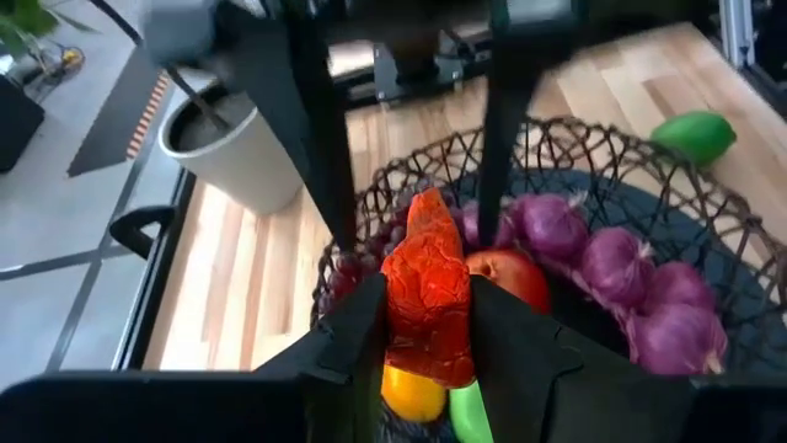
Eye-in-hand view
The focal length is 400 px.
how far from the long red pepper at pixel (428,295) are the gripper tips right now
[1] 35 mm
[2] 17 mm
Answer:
2
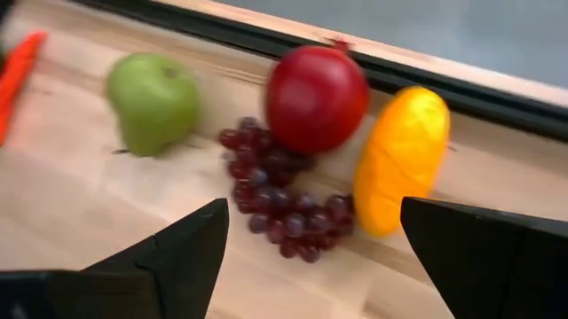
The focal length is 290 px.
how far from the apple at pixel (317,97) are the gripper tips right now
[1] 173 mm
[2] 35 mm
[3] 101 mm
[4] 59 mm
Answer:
3
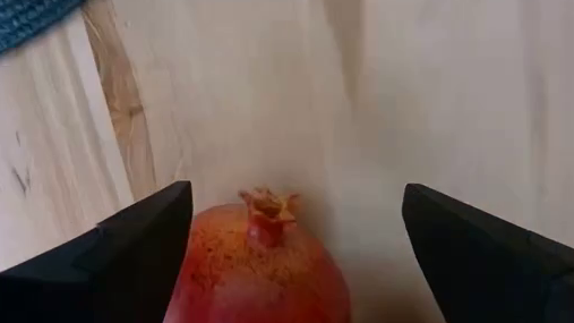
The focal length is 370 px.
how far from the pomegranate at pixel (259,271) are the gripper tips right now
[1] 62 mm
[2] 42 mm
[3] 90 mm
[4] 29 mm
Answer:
4
